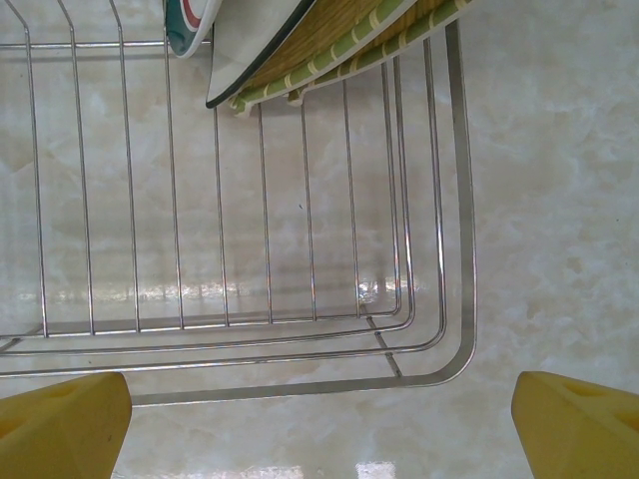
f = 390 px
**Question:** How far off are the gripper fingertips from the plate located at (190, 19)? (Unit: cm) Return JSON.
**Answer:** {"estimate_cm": 21.6}

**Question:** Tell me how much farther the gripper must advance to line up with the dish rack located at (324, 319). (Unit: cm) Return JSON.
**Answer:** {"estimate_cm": 16.8}

